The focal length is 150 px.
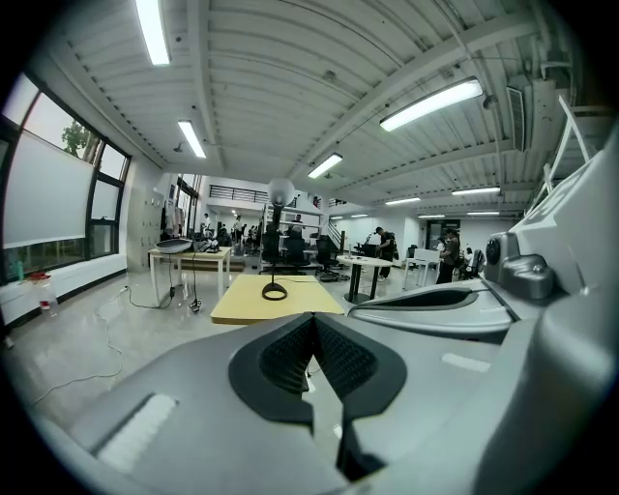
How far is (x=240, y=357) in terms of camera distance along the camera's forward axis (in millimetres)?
51

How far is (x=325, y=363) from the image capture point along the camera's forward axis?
8.5cm

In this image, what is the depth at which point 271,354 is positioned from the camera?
6.2 centimetres

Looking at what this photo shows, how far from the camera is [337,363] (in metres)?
0.07

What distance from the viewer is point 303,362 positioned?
8.7 cm

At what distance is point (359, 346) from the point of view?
5.9cm

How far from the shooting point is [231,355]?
0.05m

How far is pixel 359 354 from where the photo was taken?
59mm

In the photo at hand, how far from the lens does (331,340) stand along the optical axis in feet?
0.27
